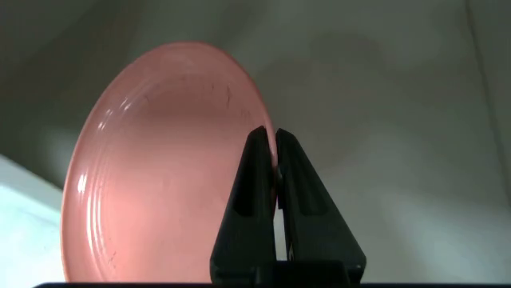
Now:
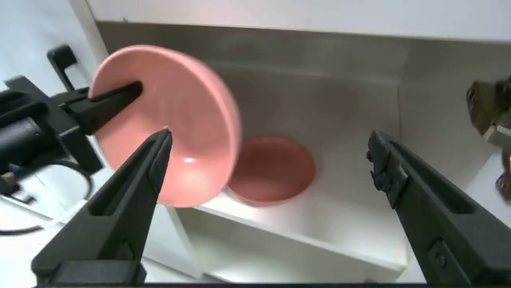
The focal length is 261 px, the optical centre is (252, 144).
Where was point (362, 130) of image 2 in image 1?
[403, 48]
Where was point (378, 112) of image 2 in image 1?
[429, 13]
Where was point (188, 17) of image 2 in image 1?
out of view
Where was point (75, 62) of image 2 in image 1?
out of view
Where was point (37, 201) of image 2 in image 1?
out of view
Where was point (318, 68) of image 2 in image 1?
out of view
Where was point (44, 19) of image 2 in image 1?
out of view
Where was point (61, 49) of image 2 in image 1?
out of view
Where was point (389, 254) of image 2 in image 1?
out of view
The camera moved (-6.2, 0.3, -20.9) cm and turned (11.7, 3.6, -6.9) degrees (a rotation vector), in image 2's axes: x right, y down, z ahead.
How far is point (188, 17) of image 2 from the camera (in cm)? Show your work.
Same point in image 1: out of view, so can't triangulate
Depth ≈ 19.8 cm
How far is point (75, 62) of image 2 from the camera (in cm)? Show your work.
Same point in image 1: out of view, so can't triangulate
Depth ≈ 27.3 cm
